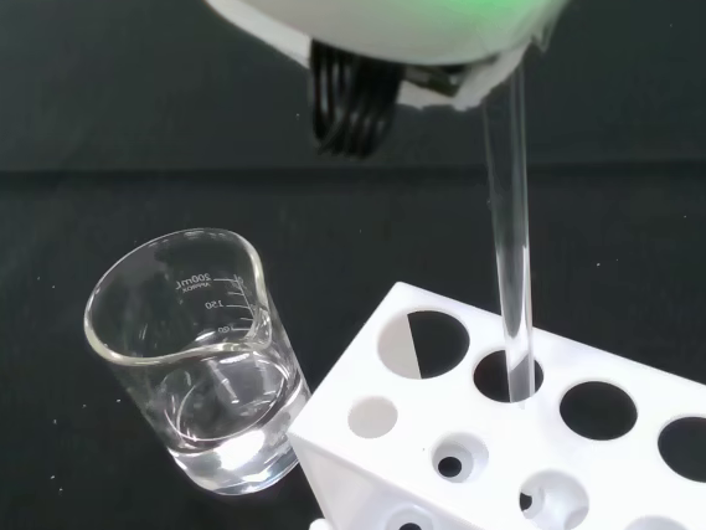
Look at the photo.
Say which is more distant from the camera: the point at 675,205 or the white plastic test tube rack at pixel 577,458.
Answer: point at 675,205
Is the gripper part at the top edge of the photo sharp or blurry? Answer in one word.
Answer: Blurry
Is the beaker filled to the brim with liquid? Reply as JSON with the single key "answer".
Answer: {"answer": "no"}
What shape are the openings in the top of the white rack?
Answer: Round holes
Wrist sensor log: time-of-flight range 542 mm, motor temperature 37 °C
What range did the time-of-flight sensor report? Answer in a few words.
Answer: 542 mm
